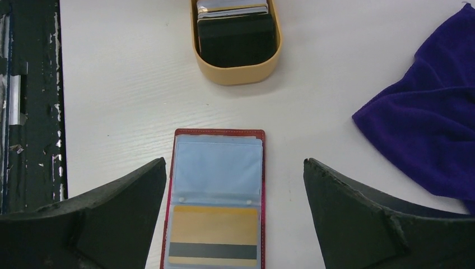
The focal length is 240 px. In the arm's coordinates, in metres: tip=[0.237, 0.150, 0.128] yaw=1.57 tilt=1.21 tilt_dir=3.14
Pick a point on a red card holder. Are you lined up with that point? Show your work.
Red card holder: at (257, 134)
Where the gripper would land if lowered straight down: (234, 184)
Error right in the image ≈ 0.028 m
Error up in the image ≈ 0.058 m
Image right, in the arm's axes = (cos(yaw), sin(yaw)) = (cos(1.57), sin(1.57)) = (0.001, 1.000)
Image up, in the arm's axes = (-sin(yaw), cos(yaw)) = (-1.000, 0.001)
Move = error right × image right + error up × image up = 0.028 × (0.001, 1.000) + 0.058 × (-1.000, 0.001) = (-0.058, 0.028) m
Goal = tip + move = (0.237, 0.150) + (-0.058, 0.028) = (0.179, 0.178) m
Distance to move = √((-0.058)² + 0.028²) = 0.064 m
Lined up (within 0.02 m)? 0.064 ≥ 0.02, so no
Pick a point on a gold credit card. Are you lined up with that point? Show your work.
Gold credit card: at (215, 232)
Where the gripper would land if lowered straight down: (234, 184)
Error right in the image ≈ -0.018 m
Error up in the image ≈ -0.047 m
Image right, in the arm's axes = (cos(yaw), sin(yaw)) = (cos(1.57), sin(1.57)) = (0.001, 1.000)
Image up, in the arm's axes = (-sin(yaw), cos(yaw)) = (-1.000, 0.001)
Move = error right × image right + error up × image up = -0.018 × (0.001, 1.000) + (-0.047) × (-1.000, 0.001) = (0.047, -0.018) m
Goal = tip + move = (0.237, 0.150) + (0.047, -0.018) = (0.284, 0.132) m
Distance to move = √(0.047² + (-0.018)²) = 0.050 m
Lined up (within 0.02 m)? 0.050 ≥ 0.02, so no
